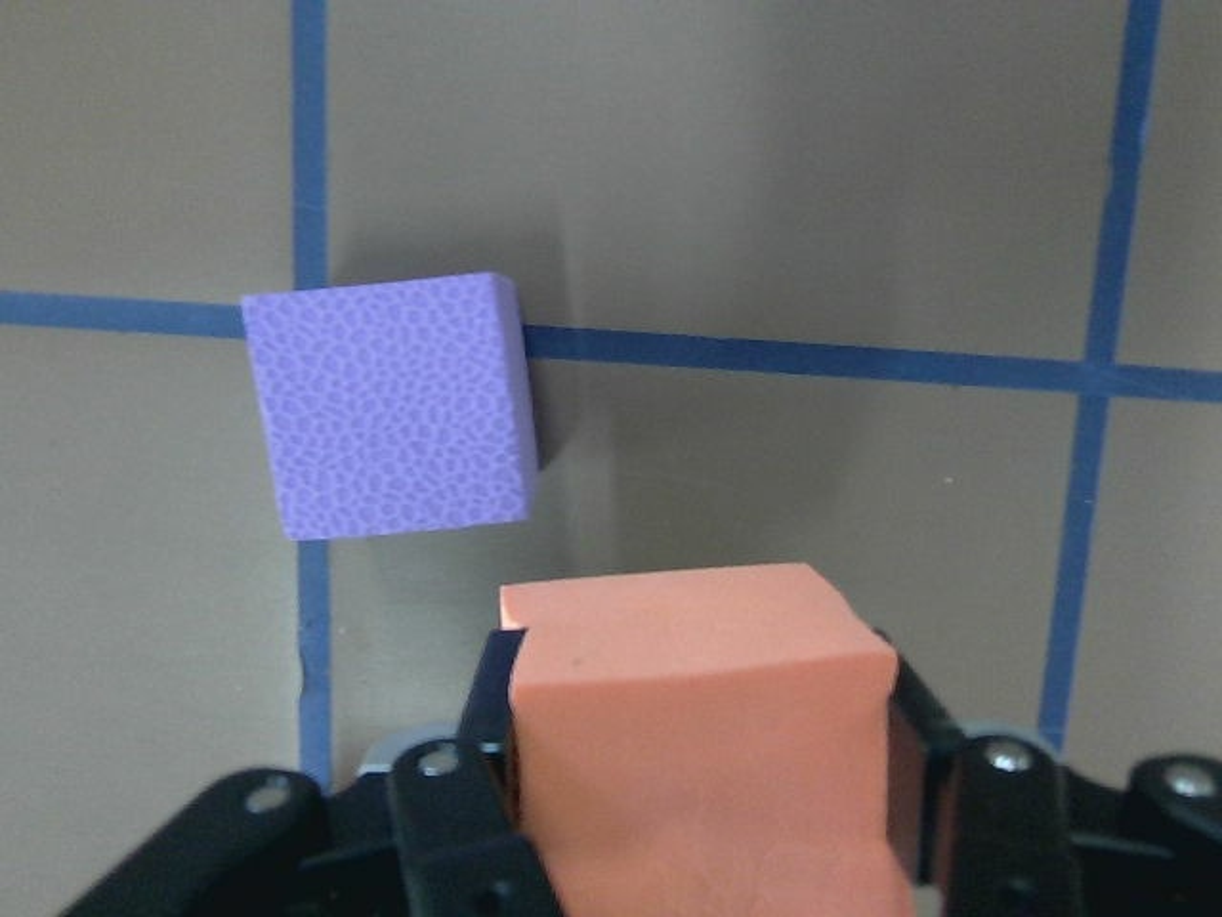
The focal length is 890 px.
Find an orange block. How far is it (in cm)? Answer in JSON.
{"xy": [701, 707], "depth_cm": 13.3}
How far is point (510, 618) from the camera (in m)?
0.16
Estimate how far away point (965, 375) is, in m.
0.28
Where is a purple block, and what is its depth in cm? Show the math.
Pixel: (392, 386)
Edge pixels: (380, 285), (403, 532)
Size in the image = sqrt((403 - 380)^2 + (532 - 285)^2) = 248 px
True size: about 5.9 cm
Distance = focal length * true size / size in the image = 890 * 5.9 / 248 = 21.2 cm
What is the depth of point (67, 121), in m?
0.26
